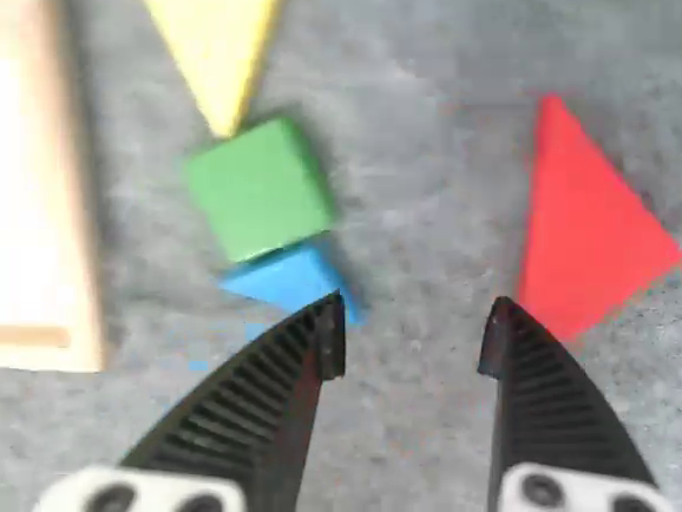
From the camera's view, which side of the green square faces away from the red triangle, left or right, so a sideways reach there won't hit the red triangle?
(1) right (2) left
2
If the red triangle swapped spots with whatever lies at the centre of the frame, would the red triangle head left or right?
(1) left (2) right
1
